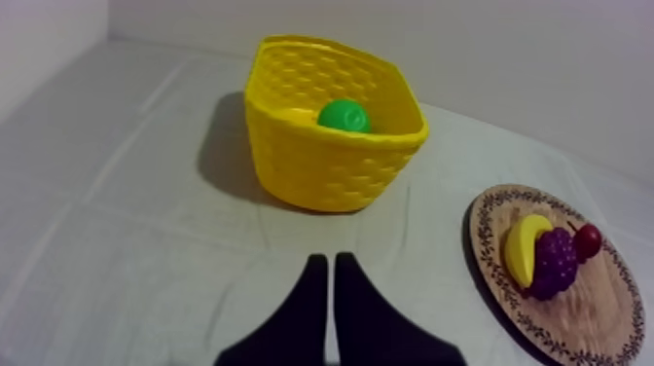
Q: Range to the spot at (152, 62)?
A: 59.6cm.
Q: Nearer to camera: the spot at (169, 33), or the spot at (28, 332)?
A: The spot at (28, 332).
Q: How far is the spot at (133, 71) from where the picture was taken?
A: 56.0cm.
Q: distance camera the spot at (518, 45)
A: 62.0cm.
Q: From where this photo was taken, how far away is the spot at (45, 62)?
A: 46.6cm.
Q: how far away is the spot at (99, 118) from the camera in this shot
A: 44.3cm.
Q: I want to know how far the spot at (152, 62) is from the spot at (518, 45).
A: 68.2cm.
Q: Determine the distance from the spot at (133, 71) to the spot at (28, 332).
A: 47.6cm.
